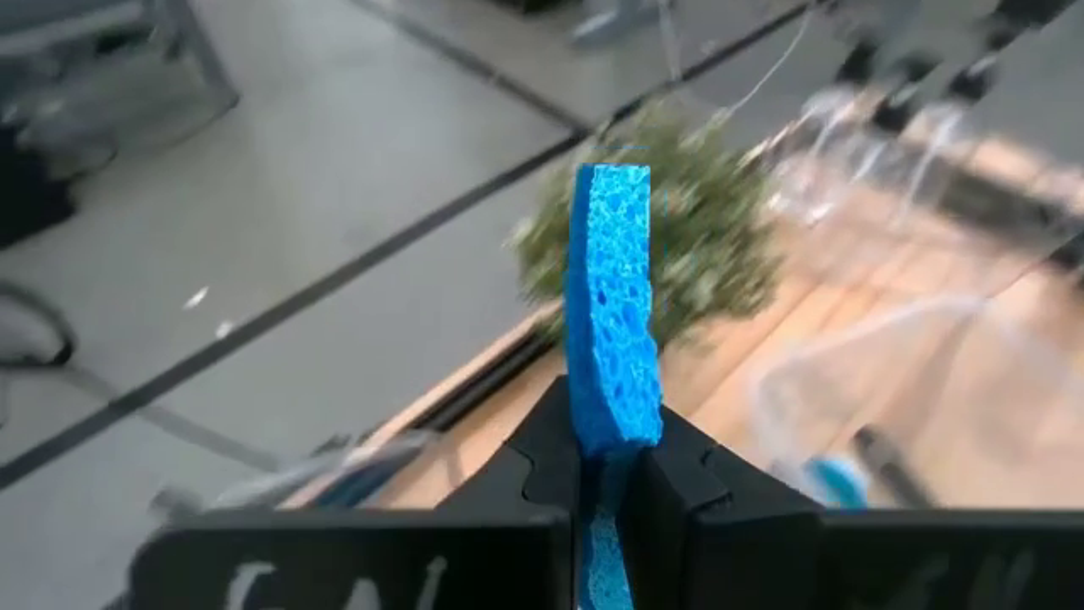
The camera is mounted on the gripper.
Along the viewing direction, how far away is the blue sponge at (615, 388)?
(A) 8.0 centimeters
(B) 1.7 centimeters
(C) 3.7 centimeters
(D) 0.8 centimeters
(A)
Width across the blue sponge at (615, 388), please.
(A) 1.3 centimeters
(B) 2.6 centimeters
(A)
